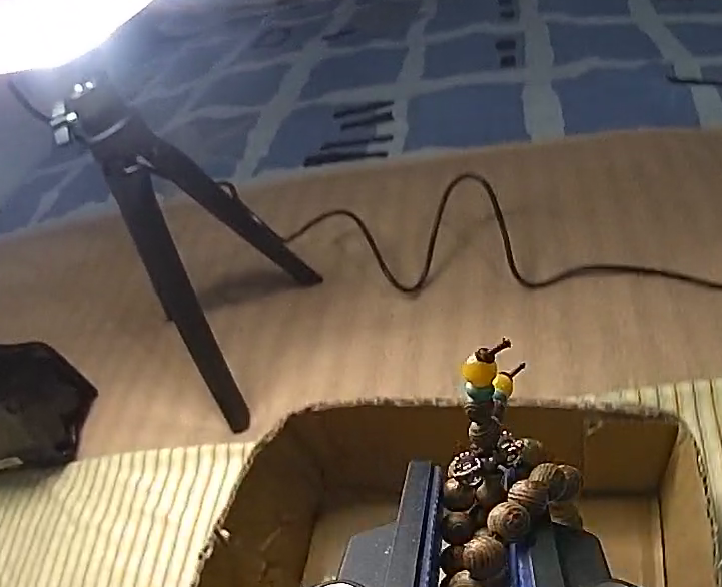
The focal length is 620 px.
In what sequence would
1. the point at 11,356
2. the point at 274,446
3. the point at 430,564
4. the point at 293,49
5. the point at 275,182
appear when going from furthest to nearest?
the point at 293,49
the point at 275,182
the point at 11,356
the point at 274,446
the point at 430,564

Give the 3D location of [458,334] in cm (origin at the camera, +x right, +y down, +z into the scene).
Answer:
(5.4, 2.2, 33.9)

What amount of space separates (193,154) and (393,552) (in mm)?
593

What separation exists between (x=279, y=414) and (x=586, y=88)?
1.320 ft

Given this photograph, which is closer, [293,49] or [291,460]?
[291,460]

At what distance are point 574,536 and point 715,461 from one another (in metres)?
0.19

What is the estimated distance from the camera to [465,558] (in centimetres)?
9.3

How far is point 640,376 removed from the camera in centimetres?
28.2

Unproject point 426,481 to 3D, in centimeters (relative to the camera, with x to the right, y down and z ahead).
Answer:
(1.2, 3.5, 11.1)

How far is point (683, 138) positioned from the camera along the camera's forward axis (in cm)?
41.2

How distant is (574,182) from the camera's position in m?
0.41

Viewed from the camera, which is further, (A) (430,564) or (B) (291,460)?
(B) (291,460)

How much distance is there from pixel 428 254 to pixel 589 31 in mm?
421

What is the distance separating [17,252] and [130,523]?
0.43 metres

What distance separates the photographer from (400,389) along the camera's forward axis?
32.4 cm

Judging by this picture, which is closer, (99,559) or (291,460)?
(291,460)

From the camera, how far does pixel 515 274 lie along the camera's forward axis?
35.7 centimetres

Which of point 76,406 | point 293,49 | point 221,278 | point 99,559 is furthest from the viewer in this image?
point 293,49

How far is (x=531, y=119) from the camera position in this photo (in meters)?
0.50

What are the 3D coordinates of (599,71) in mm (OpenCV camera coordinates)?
(225, -220, 542)

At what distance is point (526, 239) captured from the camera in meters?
0.38

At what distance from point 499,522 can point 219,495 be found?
0.788 ft

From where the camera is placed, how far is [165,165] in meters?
0.31
